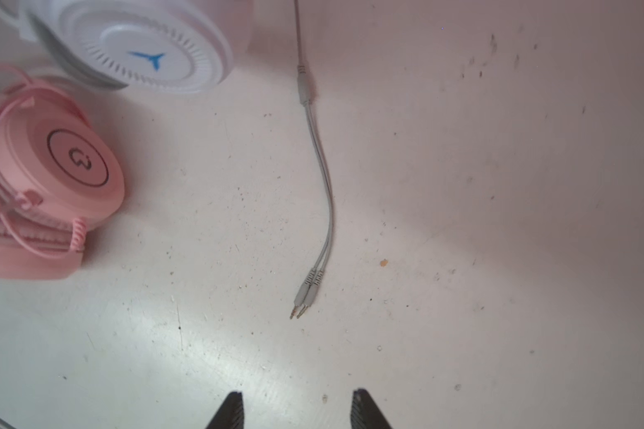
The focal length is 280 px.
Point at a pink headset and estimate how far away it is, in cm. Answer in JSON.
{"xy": [33, 188], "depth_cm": 21.2}
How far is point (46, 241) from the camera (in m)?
0.235
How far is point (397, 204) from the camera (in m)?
0.273
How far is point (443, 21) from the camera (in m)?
0.276
